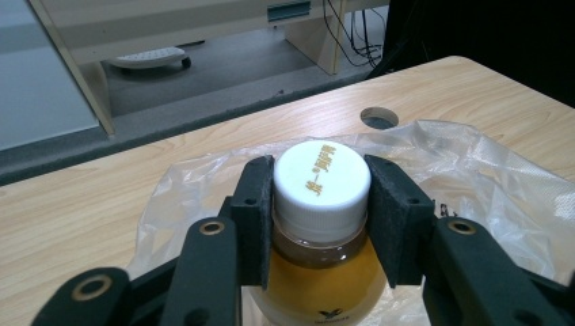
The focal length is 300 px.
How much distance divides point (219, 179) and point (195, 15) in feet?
3.878

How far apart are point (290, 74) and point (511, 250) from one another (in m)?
1.593

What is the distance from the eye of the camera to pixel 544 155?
0.336 metres

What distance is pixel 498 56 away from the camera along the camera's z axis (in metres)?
1.188

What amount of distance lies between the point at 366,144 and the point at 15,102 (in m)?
1.364

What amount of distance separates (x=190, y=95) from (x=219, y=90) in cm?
15.0

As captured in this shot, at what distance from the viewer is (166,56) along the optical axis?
163.6 cm

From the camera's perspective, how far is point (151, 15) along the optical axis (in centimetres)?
111.3

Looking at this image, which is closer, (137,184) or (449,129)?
(449,129)

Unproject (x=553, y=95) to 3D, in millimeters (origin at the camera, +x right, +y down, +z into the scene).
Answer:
(965, -245, 1060)

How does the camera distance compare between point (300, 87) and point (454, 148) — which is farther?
point (300, 87)

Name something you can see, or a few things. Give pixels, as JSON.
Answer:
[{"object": "clear plastic bag", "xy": [488, 177]}]

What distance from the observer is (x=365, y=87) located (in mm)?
441

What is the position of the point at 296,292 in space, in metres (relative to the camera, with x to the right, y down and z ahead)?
(0.003, 0.040, 0.090)

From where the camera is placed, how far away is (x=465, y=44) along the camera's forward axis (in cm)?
129.0

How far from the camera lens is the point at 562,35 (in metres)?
0.987

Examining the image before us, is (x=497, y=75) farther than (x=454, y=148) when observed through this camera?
Yes

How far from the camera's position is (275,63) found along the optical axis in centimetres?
177.3
